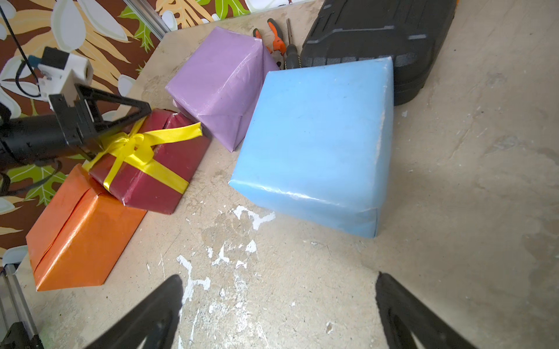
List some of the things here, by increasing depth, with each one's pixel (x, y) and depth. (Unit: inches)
light blue wrapped box: [316, 147], 6.5 in
black plastic case: [413, 33], 7.1 in
purple wrapped box: [220, 85], 9.9 in
red gift box: [135, 188], 10.3 in
orange wrapped box: [77, 240], 10.9 in
orange handled pliers: [279, 44], 13.1 in

